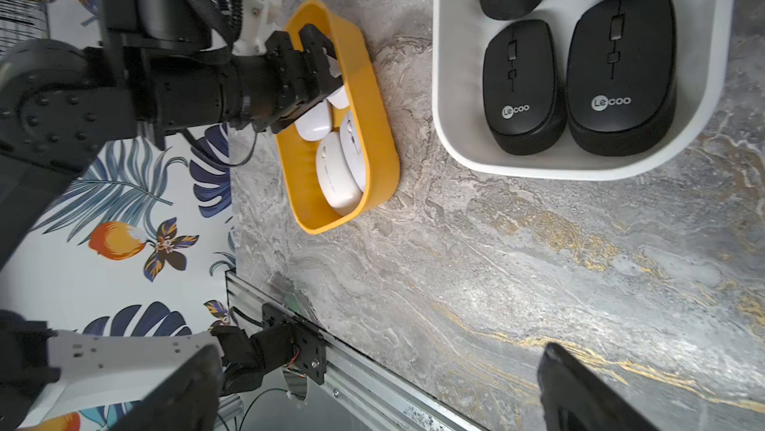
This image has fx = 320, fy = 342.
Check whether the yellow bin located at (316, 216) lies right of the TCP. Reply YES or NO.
NO
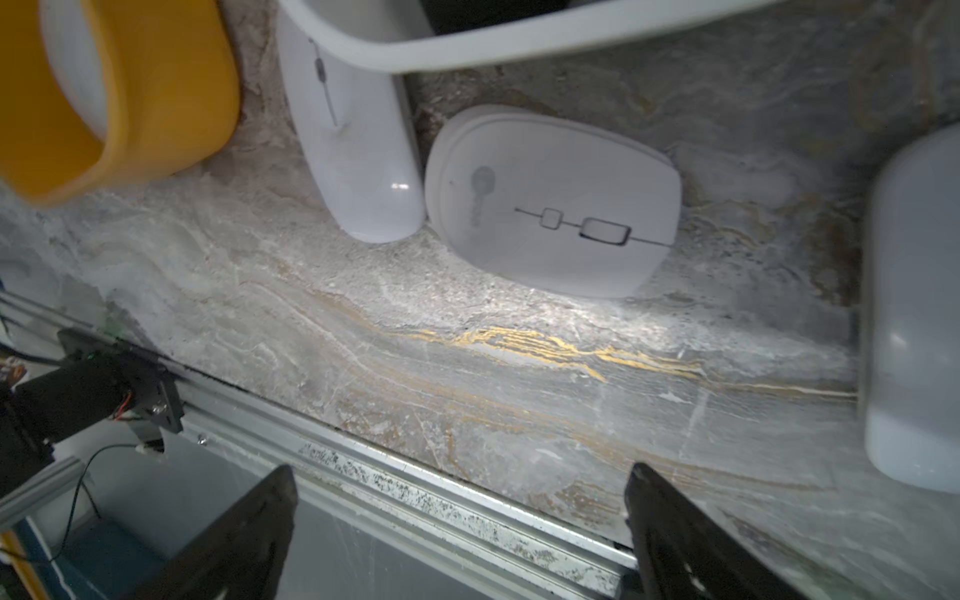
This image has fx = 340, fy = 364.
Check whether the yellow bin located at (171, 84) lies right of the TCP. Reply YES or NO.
NO
